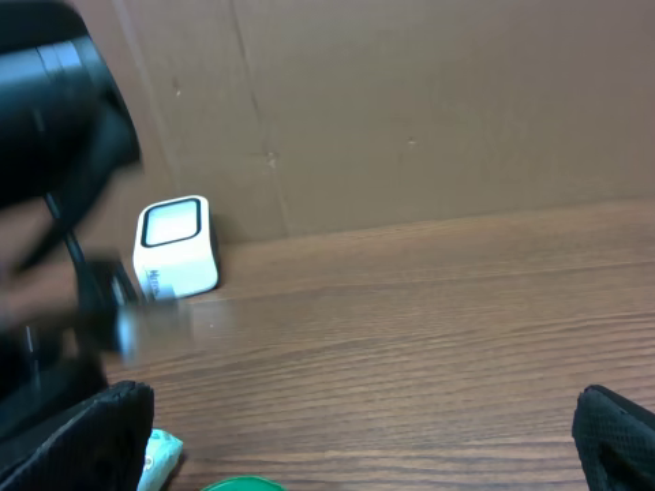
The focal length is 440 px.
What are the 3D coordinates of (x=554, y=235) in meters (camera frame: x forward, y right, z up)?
(0.519, 0.278, 0.012)

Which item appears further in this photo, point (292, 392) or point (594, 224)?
point (594, 224)

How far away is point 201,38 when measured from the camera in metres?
0.56

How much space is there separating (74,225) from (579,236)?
0.52 m

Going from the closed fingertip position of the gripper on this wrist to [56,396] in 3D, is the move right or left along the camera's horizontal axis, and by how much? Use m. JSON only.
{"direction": "left", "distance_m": 0.099}

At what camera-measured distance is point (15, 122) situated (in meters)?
0.15

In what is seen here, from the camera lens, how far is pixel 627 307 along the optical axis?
0.38 m

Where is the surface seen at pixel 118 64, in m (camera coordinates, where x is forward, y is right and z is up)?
(0.587, -0.267, 0.232)

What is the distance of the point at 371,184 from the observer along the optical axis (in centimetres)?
61.2

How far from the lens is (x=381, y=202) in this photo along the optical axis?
2.044 feet

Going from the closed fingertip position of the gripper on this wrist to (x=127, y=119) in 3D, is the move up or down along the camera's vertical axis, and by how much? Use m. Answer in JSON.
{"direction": "up", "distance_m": 0.081}

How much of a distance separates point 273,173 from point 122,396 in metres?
0.55

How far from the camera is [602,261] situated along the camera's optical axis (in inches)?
17.65

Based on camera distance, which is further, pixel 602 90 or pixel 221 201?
pixel 221 201

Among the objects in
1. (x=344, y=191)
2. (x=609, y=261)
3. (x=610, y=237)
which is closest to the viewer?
(x=609, y=261)

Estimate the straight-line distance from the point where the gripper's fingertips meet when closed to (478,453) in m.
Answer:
0.23

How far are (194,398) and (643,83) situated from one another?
61.0cm

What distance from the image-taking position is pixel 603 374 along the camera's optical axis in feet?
1.03

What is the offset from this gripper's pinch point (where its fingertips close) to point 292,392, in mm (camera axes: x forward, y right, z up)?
(273, -36, -86)

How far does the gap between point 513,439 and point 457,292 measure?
18.6 cm

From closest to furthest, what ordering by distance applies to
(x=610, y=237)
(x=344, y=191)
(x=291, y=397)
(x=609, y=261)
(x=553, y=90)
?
1. (x=291, y=397)
2. (x=609, y=261)
3. (x=610, y=237)
4. (x=553, y=90)
5. (x=344, y=191)

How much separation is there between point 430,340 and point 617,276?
0.21m

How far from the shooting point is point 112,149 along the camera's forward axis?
0.542ft

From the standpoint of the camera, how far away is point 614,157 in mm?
550

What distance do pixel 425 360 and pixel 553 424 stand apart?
0.11 metres

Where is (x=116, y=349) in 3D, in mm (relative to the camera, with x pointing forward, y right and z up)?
(211, -96, -48)

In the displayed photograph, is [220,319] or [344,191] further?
[344,191]
